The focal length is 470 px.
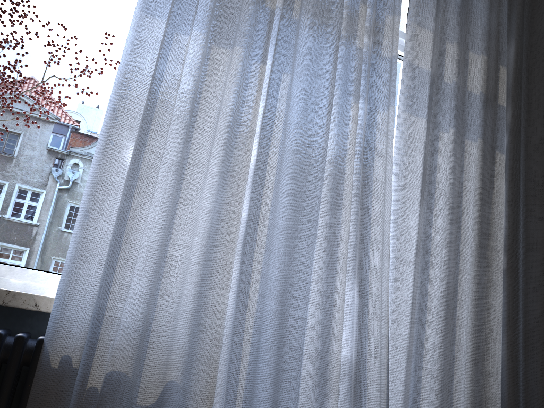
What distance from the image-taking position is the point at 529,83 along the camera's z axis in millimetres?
1864

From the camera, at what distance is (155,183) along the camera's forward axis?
1.19 m

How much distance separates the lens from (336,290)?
4.19 feet

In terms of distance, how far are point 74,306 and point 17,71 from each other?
25.4 inches

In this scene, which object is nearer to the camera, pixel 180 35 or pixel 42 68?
pixel 180 35

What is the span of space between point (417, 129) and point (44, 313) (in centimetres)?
126

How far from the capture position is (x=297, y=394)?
3.91 ft

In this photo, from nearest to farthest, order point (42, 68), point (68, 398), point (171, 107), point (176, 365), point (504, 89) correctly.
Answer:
point (68, 398) → point (176, 365) → point (171, 107) → point (42, 68) → point (504, 89)

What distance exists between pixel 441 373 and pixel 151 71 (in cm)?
123

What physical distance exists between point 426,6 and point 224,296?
130 centimetres

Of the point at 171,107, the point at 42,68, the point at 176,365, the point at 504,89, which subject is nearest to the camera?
the point at 176,365

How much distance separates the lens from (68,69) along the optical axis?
5.18 feet

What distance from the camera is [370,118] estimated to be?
1.46 m

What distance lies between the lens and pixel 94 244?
3.71 ft

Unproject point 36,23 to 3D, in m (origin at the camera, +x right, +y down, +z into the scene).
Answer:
(-0.78, -0.63, 1.57)

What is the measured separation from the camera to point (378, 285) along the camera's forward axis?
1345mm

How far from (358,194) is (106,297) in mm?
774

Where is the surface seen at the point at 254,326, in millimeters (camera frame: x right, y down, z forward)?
(-45, 293, 1197)

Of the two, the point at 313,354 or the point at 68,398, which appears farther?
the point at 313,354

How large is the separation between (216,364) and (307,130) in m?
0.70

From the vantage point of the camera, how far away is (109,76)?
5.34 feet

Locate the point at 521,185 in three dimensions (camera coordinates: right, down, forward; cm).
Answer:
(90, -9, 169)

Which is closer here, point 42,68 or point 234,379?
point 234,379
